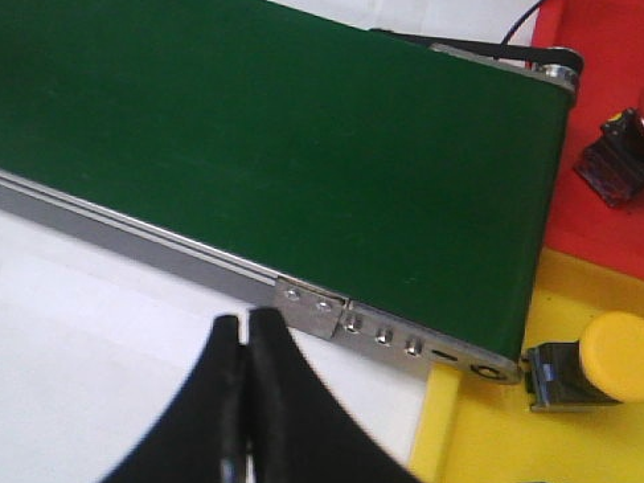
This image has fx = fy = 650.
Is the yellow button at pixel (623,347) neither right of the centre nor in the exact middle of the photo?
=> No
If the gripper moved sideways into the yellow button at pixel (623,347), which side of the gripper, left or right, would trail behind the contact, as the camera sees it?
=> Left
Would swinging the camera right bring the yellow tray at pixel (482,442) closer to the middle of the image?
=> Yes
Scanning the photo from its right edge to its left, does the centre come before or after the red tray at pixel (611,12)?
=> After
